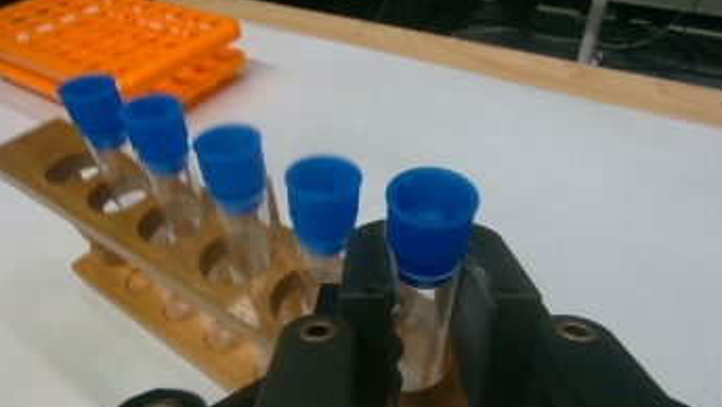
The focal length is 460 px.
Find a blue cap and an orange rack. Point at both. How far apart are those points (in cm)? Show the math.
Blue cap: at (324, 179), depth ~ 8.5 cm
Orange rack: at (80, 30), depth ~ 38.0 cm
Difference across the image ~ 28.9 cm
Depth difference = 38.0 - 8.5 = 29.5 cm
Total distance = sqrt(difference across the image**2 + depth difference**2) = sqrt(28.9**2 + 29.5**2) = 41.3 cm
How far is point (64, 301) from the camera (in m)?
0.240
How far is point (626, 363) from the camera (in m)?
0.063
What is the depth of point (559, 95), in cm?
34.9
